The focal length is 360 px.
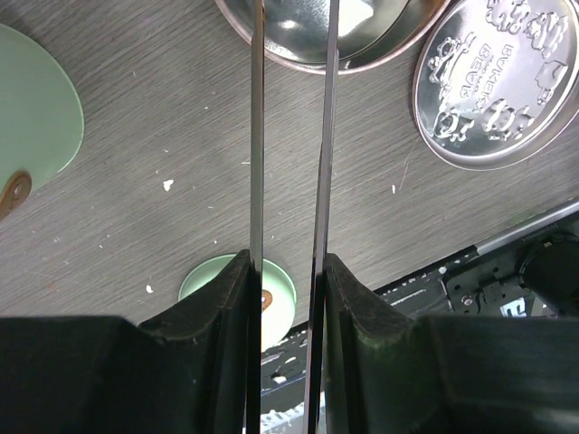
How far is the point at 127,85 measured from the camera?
24.0cm

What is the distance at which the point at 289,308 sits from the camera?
325 mm

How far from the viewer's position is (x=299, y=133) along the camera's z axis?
0.269 meters

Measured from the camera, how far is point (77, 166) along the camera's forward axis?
0.262 metres

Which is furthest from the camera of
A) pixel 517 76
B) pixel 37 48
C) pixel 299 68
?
pixel 517 76

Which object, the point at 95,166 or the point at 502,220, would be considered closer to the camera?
the point at 95,166

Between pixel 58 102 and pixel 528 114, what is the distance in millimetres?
338

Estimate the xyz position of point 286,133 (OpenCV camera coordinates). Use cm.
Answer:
(-0.3, -6.4, 26.8)

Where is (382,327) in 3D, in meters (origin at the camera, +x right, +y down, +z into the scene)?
(0.019, 0.022, 0.072)

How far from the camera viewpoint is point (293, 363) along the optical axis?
39.0 cm

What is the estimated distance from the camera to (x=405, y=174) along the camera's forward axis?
295 mm

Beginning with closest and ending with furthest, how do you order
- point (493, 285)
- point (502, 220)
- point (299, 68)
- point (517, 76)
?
point (299, 68) < point (517, 76) < point (502, 220) < point (493, 285)

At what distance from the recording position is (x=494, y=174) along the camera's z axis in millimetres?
305

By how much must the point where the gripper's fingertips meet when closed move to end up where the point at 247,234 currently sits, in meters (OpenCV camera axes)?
(-0.034, -0.003, 0.157)

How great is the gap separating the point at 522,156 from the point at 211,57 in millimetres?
258

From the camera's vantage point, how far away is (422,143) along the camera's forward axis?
0.284 m

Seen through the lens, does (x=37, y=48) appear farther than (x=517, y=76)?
No

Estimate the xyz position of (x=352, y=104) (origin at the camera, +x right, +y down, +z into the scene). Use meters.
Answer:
(0.046, -0.085, 0.263)

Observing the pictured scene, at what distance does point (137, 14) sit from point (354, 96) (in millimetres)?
154

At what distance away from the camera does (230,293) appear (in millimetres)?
96

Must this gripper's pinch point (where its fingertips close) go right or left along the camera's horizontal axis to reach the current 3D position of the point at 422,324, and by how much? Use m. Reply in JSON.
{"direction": "right", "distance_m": 0.017}

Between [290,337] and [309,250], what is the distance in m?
0.111

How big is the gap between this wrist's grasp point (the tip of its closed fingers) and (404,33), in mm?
146

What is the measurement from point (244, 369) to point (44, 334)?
0.078 metres

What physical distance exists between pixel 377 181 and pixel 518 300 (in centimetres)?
22.2

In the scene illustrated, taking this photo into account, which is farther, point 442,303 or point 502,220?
point 442,303

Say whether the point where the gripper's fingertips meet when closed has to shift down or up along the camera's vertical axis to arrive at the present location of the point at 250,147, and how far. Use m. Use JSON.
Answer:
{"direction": "up", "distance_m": 0.071}
